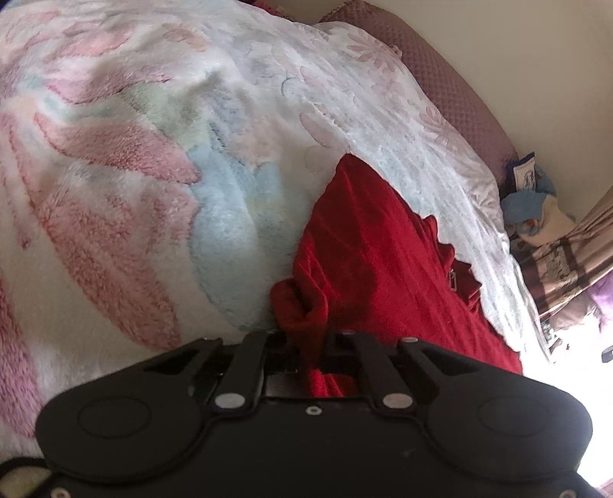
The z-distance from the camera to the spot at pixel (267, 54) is 0.37 m.
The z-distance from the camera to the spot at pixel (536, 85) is 1.33 m.
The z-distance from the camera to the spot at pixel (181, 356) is 0.08 m.
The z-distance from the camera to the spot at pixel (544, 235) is 1.49 m.
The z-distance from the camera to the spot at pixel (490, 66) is 1.41 m.
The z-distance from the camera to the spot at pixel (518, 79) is 1.38 m.
